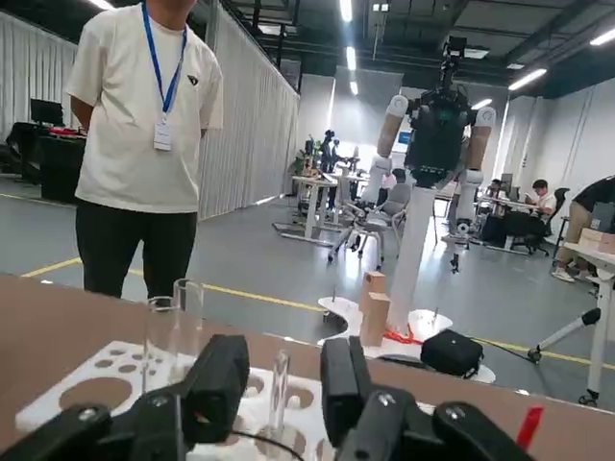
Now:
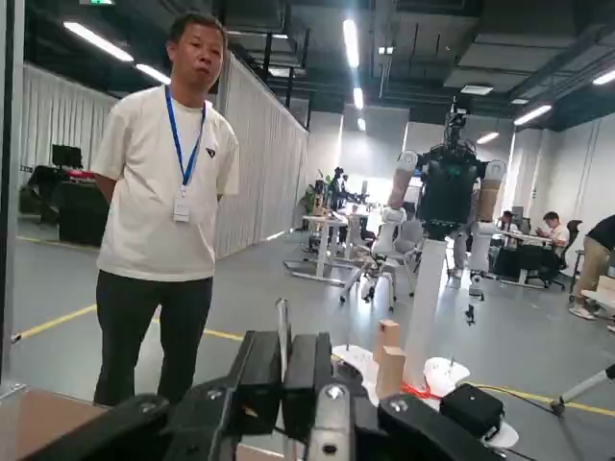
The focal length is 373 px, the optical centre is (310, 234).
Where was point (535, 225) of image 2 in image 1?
[524, 193]
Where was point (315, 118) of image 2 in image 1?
[306, 81]
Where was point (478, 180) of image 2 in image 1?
[468, 127]
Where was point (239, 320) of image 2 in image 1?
[229, 276]
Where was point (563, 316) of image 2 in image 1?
[545, 279]
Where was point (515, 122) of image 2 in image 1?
[509, 88]
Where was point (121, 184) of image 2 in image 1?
[98, 110]
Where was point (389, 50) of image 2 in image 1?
[384, 7]
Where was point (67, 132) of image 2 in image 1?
[46, 86]
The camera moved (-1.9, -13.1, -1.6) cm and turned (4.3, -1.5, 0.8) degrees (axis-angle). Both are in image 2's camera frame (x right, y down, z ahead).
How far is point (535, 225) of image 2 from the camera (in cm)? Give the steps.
Match in image 1: (524, 193)
Lens distortion: small
Corrected for the turn = (524, 193) rotated by (-4.3, 1.5, -0.8) degrees = (535, 218)
Shift in y = 218 - 225 = -7 px, too small to triangulate
Depth ≈ 699.3 cm
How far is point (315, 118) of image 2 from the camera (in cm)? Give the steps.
Match in image 1: (306, 81)
Lens distortion: small
Corrected for the turn = (306, 81) rotated by (-4.3, 1.5, -0.8) degrees = (314, 113)
Shift in y = 113 - 118 = -5 px, too small to triangulate
Depth ≈ 718.5 cm
